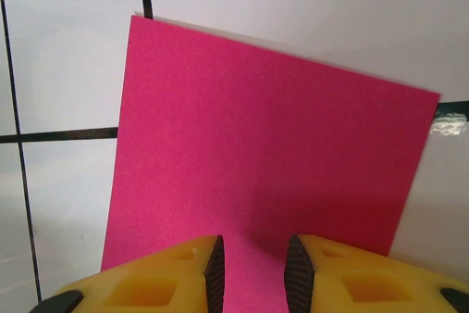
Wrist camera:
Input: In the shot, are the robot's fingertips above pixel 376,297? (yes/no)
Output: Yes.
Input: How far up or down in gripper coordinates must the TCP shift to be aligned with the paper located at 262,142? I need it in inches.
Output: Shift 0.9 in up.
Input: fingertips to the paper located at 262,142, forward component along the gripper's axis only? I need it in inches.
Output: 0.6 in ahead.
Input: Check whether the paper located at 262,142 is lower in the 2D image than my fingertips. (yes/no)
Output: No.
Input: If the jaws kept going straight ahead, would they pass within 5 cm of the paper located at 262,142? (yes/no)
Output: Yes.
